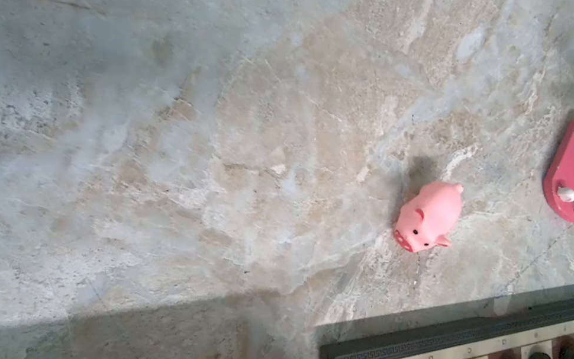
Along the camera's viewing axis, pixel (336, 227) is 9.4 in out.
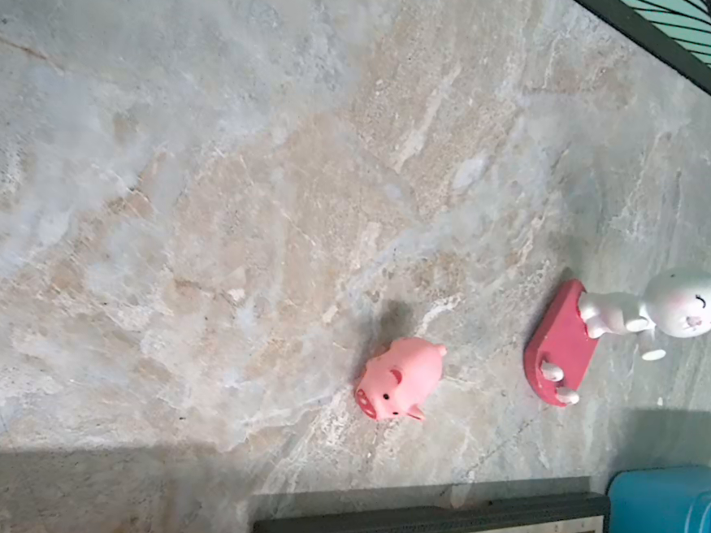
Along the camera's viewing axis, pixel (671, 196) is 20.1 in out.
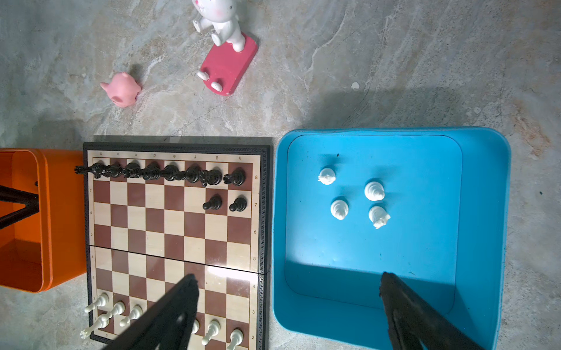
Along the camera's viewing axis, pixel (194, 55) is 10.3 in out.
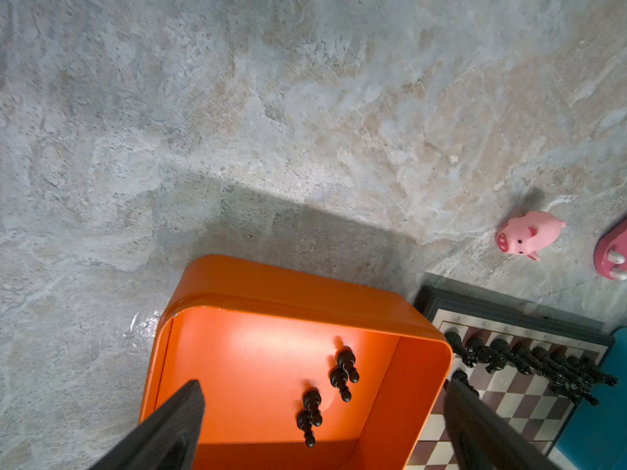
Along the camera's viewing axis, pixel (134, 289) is 6.8 in out.
